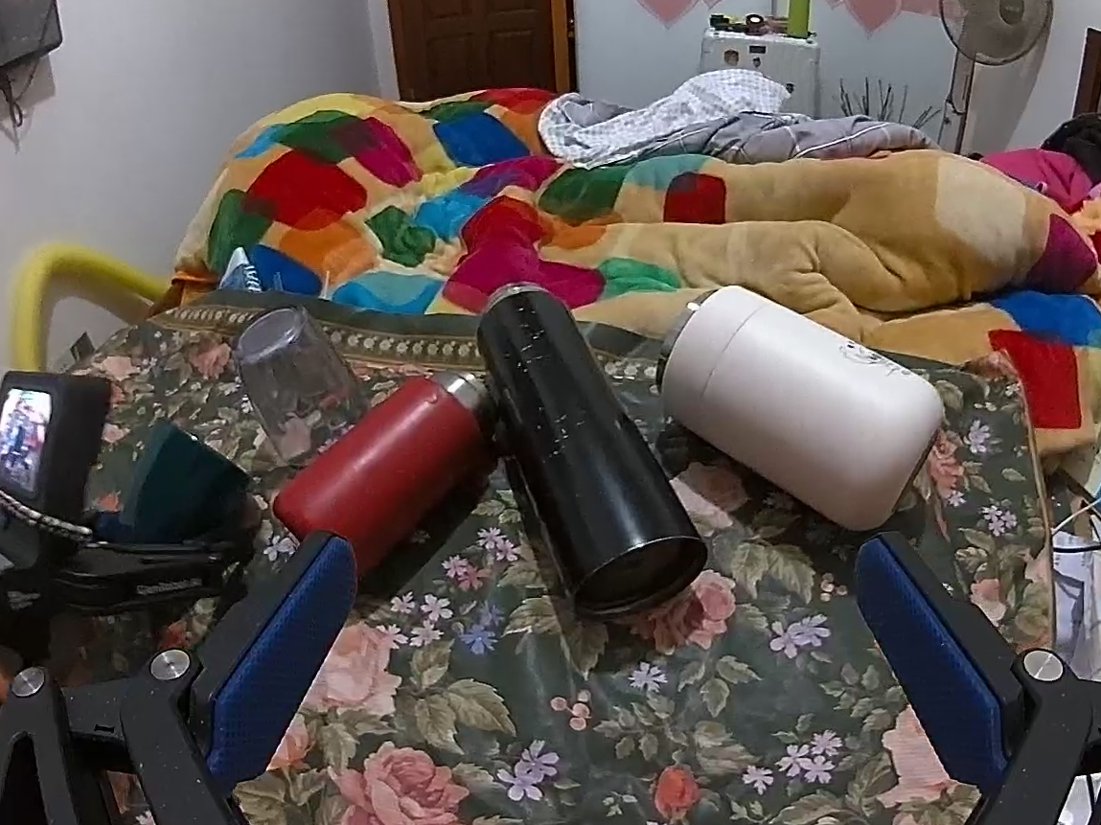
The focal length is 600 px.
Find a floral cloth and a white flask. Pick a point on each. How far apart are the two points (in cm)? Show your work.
Floral cloth: pixel (706, 788), depth: about 19.2 cm
White flask: pixel (802, 402), depth: about 25.6 cm
Difference in the image plane: about 16.0 cm
Depth difference = 25.6 - 19.2 = 6.4 cm
Straight-line distance = sqrt(difference in the image plane^2 + depth difference^2) = sqrt(16.0^2 + 6.4^2) = 17.2 cm
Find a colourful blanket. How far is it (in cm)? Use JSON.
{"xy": [371, 204], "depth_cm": 74.4}
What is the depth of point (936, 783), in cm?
17.6
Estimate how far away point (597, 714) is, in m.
0.220
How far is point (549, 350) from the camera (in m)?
0.309
